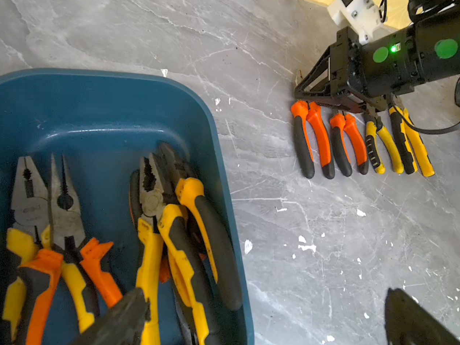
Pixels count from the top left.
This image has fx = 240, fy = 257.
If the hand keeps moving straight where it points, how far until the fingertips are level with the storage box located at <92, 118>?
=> 15.6 centimetres forward.
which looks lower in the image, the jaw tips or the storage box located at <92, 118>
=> In the image, the jaw tips appear lower than the storage box located at <92, 118>.
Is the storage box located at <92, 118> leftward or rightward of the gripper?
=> My answer: left.
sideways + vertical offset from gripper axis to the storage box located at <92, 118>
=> Move the gripper 15.7 centimetres left and 2.0 centimetres up.
